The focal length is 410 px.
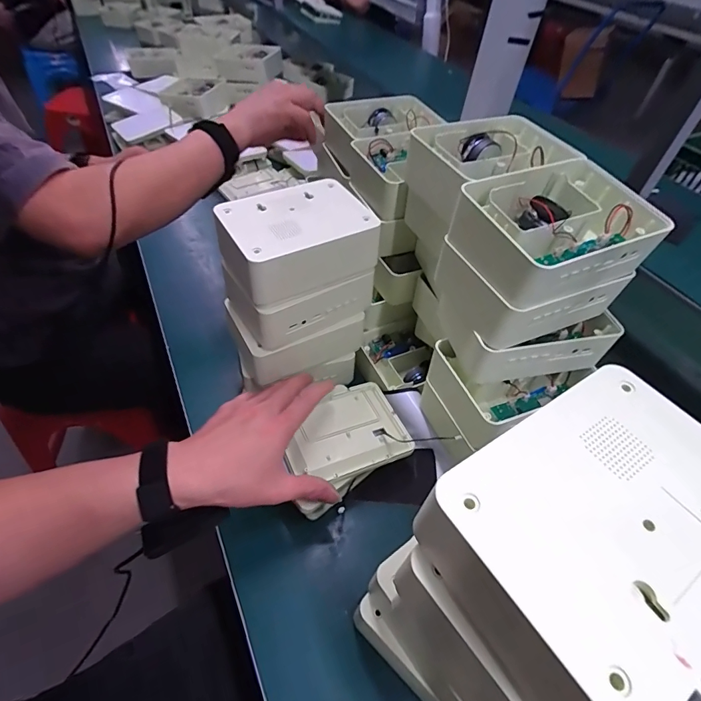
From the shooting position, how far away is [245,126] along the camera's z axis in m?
0.51

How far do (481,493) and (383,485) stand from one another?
0.973 ft

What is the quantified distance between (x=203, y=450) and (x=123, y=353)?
1.743 ft

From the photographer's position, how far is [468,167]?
0.39m

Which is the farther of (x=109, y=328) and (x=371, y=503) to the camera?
(x=109, y=328)

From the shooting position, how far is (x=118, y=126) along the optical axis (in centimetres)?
94.8

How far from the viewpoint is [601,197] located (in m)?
0.36

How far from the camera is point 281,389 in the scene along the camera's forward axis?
412mm

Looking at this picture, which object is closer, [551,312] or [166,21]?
[551,312]

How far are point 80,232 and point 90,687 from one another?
46.4 centimetres

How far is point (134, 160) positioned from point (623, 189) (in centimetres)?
50.0

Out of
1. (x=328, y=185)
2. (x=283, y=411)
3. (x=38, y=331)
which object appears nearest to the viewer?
(x=283, y=411)

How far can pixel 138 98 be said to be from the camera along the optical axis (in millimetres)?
1022

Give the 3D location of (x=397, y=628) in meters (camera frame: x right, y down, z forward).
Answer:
(0.038, 0.224, 0.333)

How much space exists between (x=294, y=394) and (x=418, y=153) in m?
0.27

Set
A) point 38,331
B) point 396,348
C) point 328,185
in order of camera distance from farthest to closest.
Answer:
point 38,331, point 396,348, point 328,185

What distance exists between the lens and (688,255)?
82.7 cm

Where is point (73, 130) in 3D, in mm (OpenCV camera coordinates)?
(-1145, -908, 1708)

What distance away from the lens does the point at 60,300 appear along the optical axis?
65.9cm

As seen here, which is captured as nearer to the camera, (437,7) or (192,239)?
(192,239)

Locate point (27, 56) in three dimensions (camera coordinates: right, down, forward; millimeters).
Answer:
(-1578, -1438, 2019)

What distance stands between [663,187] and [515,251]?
0.98 m

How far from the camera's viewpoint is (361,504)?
0.45m
